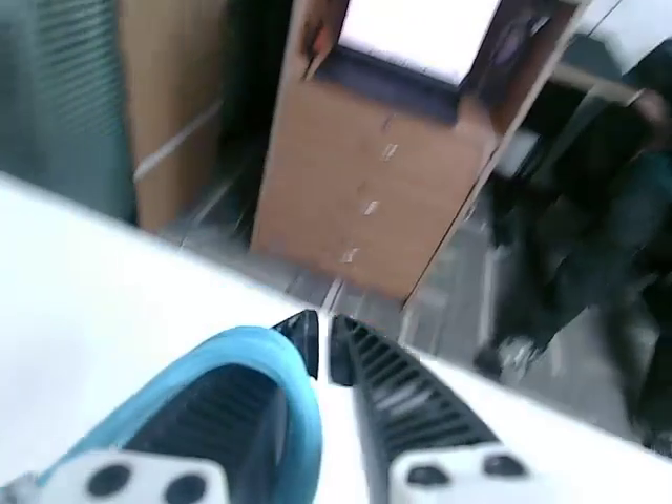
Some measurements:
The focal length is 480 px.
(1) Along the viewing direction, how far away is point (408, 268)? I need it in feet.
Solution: 4.7 ft
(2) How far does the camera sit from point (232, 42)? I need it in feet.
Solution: 4.6 ft
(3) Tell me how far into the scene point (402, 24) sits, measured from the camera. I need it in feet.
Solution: 3.9 ft
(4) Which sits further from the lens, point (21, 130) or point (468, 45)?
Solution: Point (468, 45)
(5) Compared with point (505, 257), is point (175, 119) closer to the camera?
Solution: Yes
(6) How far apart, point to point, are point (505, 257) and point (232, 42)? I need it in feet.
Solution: 4.2 ft
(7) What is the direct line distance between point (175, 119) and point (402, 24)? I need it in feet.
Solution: 2.1 ft
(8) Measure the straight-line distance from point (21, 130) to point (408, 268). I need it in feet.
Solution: 3.4 ft
